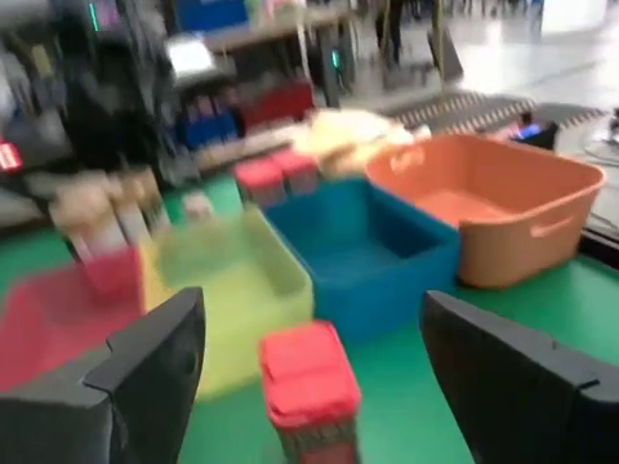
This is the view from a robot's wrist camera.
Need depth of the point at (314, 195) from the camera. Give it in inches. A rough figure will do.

19 in

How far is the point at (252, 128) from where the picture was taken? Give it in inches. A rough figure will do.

108 in

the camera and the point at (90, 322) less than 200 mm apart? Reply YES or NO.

NO

